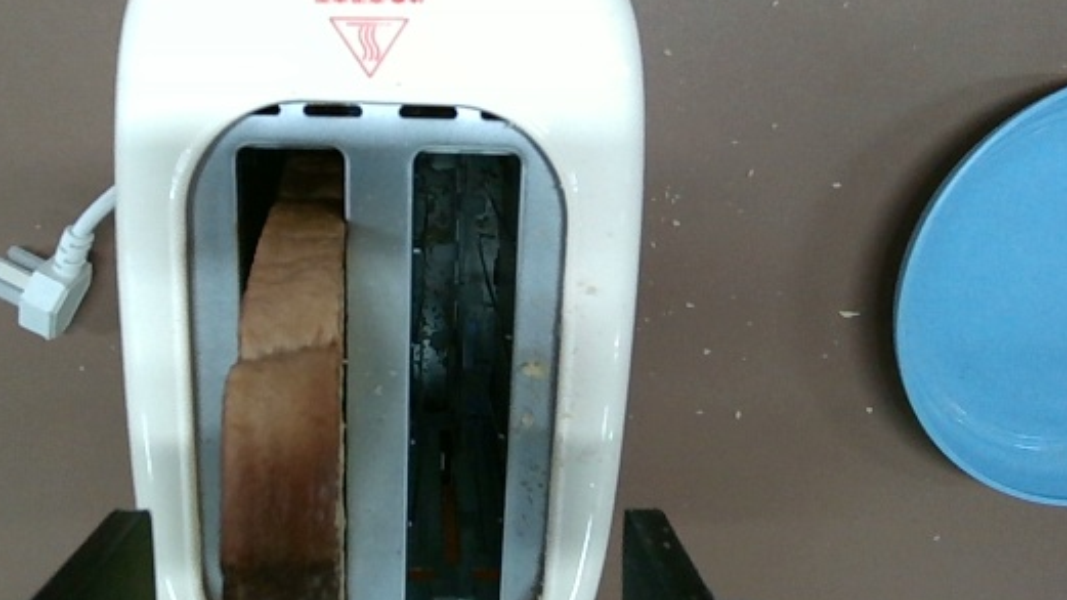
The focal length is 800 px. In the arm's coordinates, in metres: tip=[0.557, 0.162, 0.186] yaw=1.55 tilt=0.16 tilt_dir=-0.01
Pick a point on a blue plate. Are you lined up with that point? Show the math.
Blue plate: pixel (992, 318)
Going straight down, the gripper lands at: (399, 435)
Offset right in the image ≈ 0.261 m
Offset up in the image ≈ -0.031 m, ignoring height (the point only appears above the landing spot because of the viewpoint)
Image right, in the arm's axes = (cos(yaw), sin(yaw)) = (cos(1.55), sin(1.55)) = (0.021, 1.000)
Image up, in the arm's axes = (-sin(yaw), cos(yaw)) = (-1.000, 0.021)
Move = offset right × image right + offset up × image up = 0.261 × (0.021, 1.000) + (-0.031) × (-1.000, 0.021) = (0.036, 0.260) m
Target = tip + move = (0.557, 0.162) + (0.036, 0.260) = (0.593, 0.422) m
Length of the move = √(0.036² + 0.260²) = 0.262 m
Lined up (within 0.02 m)? 0.262 ≥ 0.02, so no
